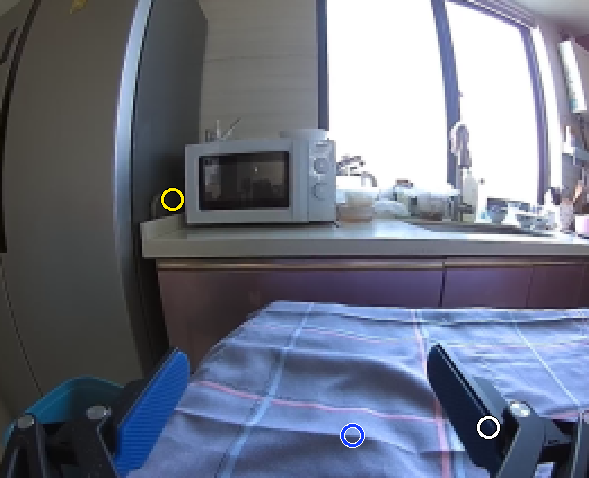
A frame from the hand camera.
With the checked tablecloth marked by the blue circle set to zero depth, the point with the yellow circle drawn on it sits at 70 centimetres.
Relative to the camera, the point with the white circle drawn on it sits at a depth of 6 centimetres.
